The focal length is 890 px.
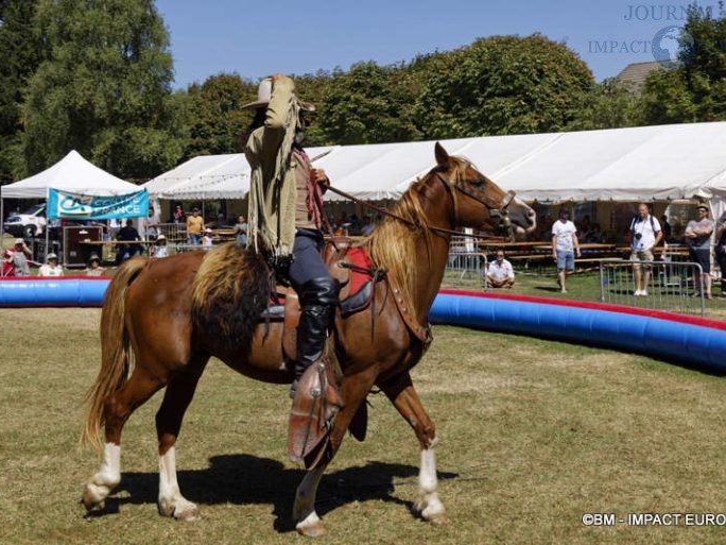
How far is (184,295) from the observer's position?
6.21 meters

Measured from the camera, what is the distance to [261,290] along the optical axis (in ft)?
19.8

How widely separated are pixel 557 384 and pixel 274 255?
18.6 ft

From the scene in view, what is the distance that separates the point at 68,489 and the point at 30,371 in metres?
5.12

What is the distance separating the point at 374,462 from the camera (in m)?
7.50

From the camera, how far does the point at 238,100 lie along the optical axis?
7351cm

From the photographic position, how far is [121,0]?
51600 mm

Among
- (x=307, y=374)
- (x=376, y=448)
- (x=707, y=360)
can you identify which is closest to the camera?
(x=307, y=374)

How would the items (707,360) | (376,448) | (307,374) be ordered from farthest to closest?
(707,360) > (376,448) > (307,374)

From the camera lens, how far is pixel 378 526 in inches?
237

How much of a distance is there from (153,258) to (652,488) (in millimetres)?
4107

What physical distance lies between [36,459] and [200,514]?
2088 millimetres

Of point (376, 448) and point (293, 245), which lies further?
point (376, 448)

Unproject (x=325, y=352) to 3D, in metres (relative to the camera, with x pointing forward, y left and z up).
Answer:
(5.89, 0.25, -0.53)

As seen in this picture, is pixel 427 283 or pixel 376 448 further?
pixel 376 448

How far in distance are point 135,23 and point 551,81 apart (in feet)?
79.7

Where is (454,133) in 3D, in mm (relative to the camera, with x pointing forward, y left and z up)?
(50821, -5240, 7934)

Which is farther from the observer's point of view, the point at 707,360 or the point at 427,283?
the point at 707,360

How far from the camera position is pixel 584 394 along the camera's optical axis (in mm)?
9957

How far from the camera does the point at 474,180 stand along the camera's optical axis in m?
6.37

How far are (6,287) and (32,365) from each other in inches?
259

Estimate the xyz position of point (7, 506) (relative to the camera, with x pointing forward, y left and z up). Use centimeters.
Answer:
(635, 251, -165)

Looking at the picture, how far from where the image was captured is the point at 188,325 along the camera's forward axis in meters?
6.16
